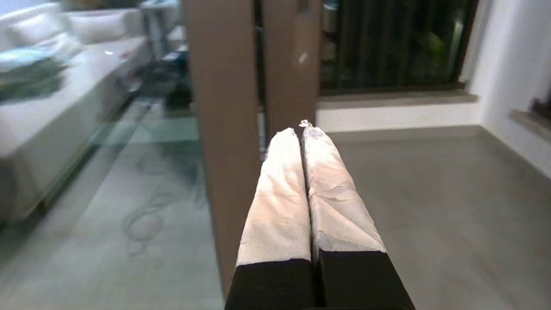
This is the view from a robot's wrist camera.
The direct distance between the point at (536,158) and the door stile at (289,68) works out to two hundred fifteen centimetres.
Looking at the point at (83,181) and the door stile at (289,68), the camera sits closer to the door stile at (289,68).
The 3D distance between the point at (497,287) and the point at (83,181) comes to two hundred eight centimetres.
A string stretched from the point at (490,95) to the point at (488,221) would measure one hundred thirteen centimetres.
